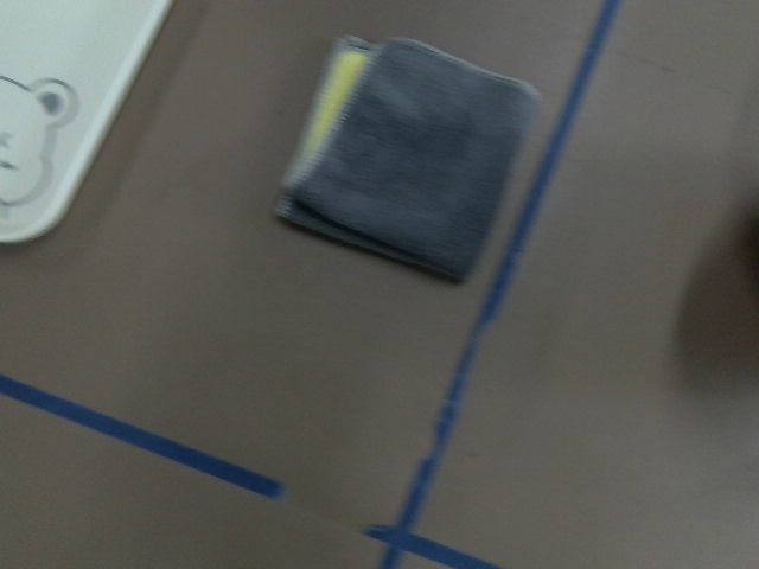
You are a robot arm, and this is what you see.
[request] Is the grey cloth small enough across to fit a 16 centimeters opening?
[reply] yes
